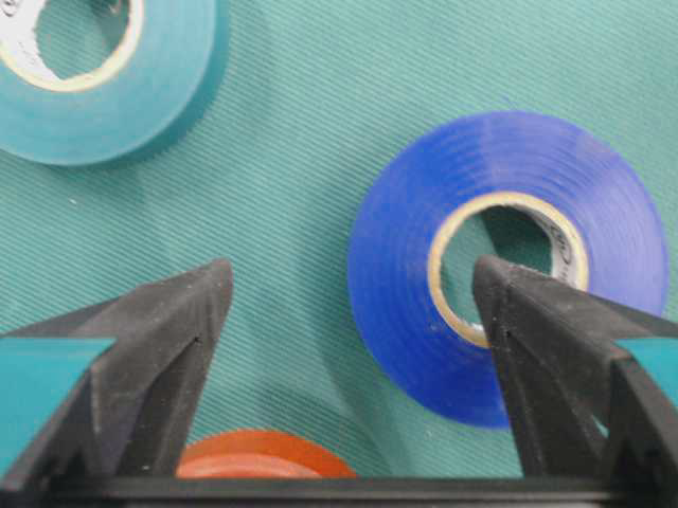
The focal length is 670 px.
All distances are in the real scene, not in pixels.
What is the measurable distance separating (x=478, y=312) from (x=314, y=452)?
0.181 feet

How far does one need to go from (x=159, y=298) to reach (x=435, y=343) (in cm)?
6.5

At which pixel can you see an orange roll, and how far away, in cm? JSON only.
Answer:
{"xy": [260, 455], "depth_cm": 16.1}

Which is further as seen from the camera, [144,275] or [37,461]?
[144,275]

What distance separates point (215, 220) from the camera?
17.6cm

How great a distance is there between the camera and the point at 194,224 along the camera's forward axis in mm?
176

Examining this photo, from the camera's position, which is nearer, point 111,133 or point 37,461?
point 37,461

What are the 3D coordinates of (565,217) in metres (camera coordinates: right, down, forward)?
(0.054, -0.007, 0.155)

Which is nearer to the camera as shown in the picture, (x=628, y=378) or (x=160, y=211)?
(x=628, y=378)

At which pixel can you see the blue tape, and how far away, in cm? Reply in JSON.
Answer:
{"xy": [396, 265], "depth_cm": 15.7}

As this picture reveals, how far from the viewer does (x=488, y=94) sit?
0.172 m

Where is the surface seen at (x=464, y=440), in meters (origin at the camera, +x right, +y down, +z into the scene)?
(0.036, 0.050, 0.177)

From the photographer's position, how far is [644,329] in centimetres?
10.7

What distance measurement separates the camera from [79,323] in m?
0.115

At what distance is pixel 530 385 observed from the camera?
5.26 inches

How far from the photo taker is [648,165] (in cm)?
17.2

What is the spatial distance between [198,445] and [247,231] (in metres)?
0.056

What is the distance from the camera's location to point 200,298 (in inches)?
5.63
